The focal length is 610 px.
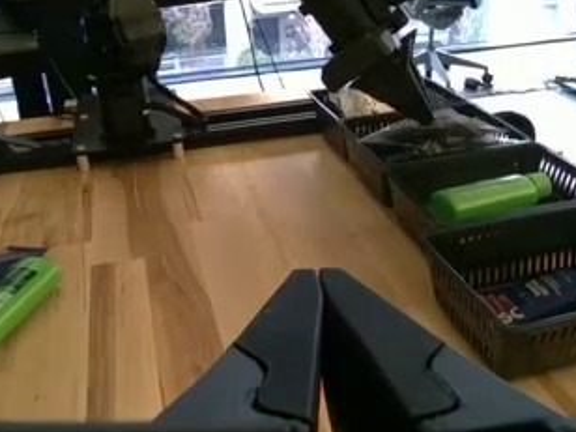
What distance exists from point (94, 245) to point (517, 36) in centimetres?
392.1

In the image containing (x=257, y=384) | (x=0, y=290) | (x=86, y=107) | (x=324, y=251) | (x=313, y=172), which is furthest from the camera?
(x=86, y=107)

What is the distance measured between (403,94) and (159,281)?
0.830 ft

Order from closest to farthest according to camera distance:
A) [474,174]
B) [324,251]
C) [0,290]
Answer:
[0,290], [324,251], [474,174]

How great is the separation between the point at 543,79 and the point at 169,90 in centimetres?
333.4

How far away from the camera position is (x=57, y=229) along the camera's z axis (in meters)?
0.552

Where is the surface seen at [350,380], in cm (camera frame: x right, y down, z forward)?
(0.8, 2.2, 8.2)

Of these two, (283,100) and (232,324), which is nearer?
(232,324)

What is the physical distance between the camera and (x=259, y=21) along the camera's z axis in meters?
3.436

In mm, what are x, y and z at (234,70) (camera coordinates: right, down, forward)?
(-322, -875, 3590)

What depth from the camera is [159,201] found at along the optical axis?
59.7 centimetres

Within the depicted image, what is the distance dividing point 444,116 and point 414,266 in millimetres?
211

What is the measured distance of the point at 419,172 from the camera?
535 mm

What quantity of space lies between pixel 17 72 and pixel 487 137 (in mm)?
771

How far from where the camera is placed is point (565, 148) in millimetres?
2759

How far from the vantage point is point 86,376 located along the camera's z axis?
386 millimetres

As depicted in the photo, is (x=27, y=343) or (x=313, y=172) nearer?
(x=27, y=343)

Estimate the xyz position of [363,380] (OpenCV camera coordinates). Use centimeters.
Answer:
(0.9, 2.0, 7.6)

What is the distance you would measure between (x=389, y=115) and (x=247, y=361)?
583 mm

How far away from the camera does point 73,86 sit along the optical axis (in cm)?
102.3

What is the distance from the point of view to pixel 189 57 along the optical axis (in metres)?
3.508

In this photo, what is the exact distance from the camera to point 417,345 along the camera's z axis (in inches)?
2.99
